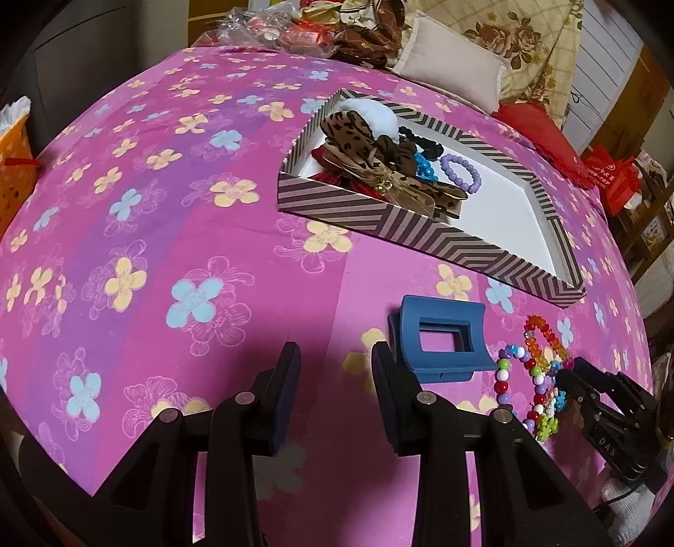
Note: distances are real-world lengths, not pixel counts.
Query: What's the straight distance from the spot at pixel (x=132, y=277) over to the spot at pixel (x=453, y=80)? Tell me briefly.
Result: ~974 mm
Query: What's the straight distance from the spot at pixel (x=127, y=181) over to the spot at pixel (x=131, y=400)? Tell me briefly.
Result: ~210 mm
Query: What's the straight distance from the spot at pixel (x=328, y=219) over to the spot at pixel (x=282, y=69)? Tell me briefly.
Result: ~467 mm
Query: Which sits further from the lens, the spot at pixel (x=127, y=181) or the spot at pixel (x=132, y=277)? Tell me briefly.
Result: The spot at pixel (x=127, y=181), I'd say.
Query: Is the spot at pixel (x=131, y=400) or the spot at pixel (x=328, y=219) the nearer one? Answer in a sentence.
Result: That's the spot at pixel (x=131, y=400).
